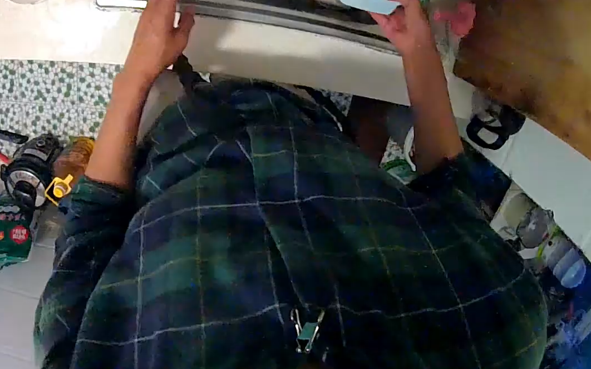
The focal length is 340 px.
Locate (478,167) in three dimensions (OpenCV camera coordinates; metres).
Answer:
(0.868, -0.057, 1.452)

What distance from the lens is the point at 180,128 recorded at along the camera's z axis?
0.393 meters

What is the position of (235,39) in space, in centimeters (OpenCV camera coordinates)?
(-9.4, -24.2, 53.1)

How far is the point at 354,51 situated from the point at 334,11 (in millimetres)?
107

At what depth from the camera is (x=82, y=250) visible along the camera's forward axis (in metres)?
0.276

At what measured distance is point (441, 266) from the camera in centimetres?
23.2

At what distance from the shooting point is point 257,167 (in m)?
0.289

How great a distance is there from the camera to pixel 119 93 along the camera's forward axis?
1.133 ft

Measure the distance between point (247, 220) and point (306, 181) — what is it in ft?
0.196

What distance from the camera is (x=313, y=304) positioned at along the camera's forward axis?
0.201 m

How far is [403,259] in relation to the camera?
0.765 ft

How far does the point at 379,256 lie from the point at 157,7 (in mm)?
341

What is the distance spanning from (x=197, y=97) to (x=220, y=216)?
22.0 cm

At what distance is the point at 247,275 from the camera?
0.727 feet

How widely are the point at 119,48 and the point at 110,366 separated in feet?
1.496

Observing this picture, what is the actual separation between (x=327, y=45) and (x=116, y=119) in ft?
1.323

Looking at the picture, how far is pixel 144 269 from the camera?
231 millimetres

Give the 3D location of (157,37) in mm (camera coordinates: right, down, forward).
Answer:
(-151, -165, 337)
